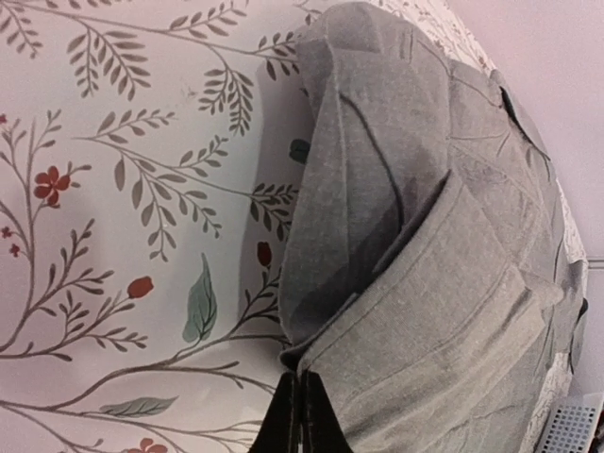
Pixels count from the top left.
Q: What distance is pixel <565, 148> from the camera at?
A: approximately 36.4 centimetres
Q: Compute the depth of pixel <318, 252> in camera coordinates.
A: approximately 11.8 centimetres
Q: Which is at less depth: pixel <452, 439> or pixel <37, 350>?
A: pixel <37, 350>
